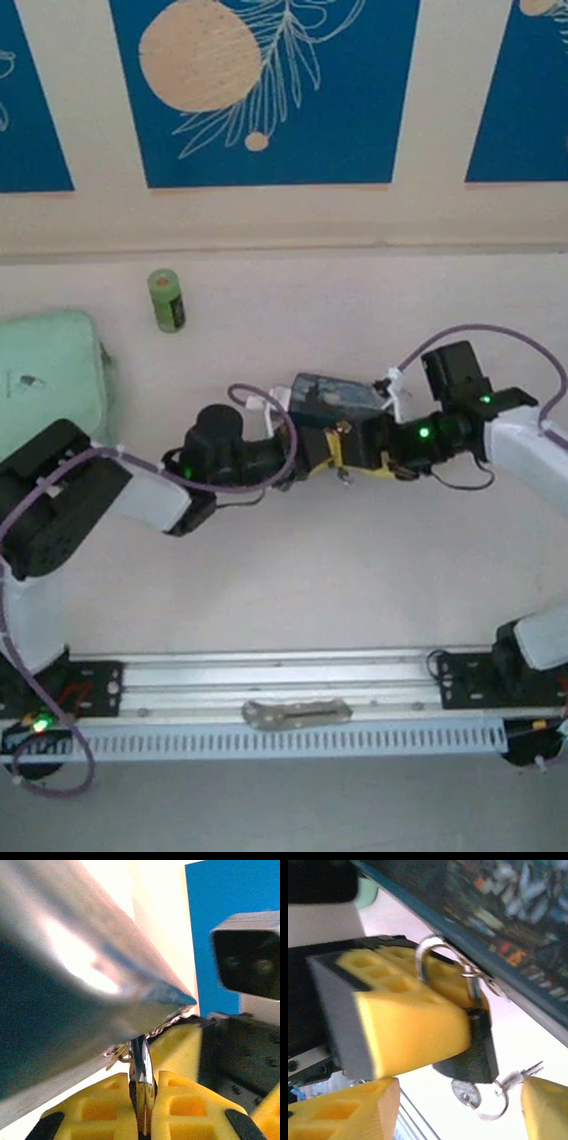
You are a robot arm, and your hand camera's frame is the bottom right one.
side shift to align with the padlock at (474, 1052): 5 millimetres right.
the padlock at (474, 1052) up/down from approach axis (gripper frame): 16 millimetres up.
